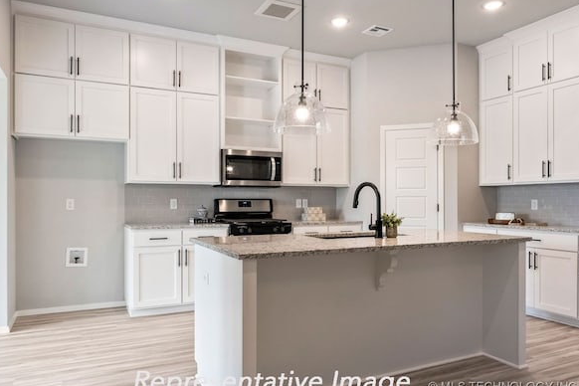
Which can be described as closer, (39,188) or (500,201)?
(39,188)

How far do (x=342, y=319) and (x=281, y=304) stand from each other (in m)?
0.45

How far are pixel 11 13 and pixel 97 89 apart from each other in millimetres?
926

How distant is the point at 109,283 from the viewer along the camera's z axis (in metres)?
4.60

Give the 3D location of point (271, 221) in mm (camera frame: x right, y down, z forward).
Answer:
(-199, 305, 4701)

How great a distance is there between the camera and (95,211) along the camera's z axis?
4552 millimetres

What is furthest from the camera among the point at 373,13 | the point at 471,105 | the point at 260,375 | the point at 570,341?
the point at 471,105

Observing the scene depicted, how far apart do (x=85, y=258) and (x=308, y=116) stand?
3.05 m

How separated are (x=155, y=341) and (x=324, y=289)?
166 centimetres

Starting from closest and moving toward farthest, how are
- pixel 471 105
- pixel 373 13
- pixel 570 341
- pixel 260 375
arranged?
pixel 260 375
pixel 570 341
pixel 373 13
pixel 471 105

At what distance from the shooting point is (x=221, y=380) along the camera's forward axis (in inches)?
93.7

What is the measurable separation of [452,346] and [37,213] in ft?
13.0

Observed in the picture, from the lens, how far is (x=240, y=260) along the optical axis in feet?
6.93

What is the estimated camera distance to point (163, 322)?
4.02 metres

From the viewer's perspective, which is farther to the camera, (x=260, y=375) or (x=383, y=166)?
(x=383, y=166)

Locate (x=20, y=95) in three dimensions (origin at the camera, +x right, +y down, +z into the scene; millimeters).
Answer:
(-2435, -888, 3932)

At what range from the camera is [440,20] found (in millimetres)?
4218

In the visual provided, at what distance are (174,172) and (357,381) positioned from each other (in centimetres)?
281

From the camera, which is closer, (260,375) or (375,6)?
(260,375)

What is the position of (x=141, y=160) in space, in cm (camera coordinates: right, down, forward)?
(-149, -33, 439)

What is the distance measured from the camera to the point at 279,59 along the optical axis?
5.03 meters

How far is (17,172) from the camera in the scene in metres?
4.22

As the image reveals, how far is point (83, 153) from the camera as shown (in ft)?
14.7
